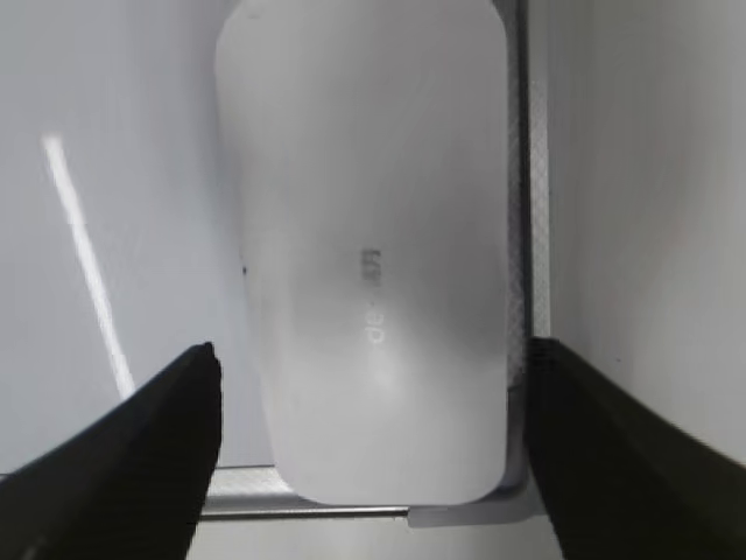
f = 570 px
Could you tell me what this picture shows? A close-up of a pale, rounded rectangular object on a light, glossy surface, with dark gripper fingers at the lower left and right.
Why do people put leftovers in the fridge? The cold slows the growth of germs, so the food stays safe to eat for longer.
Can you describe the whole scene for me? A smooth, light grey piece with rounded corners and faint lettering fills the middle of the view. Behind it is a pale surface with a bright streak of reflected light and metallic-looking edging. Blurry dark gripper fingers come in from the bottom corners.
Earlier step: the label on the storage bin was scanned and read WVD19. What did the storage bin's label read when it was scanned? WVD19
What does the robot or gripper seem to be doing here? Apparently reaching for or handling an object
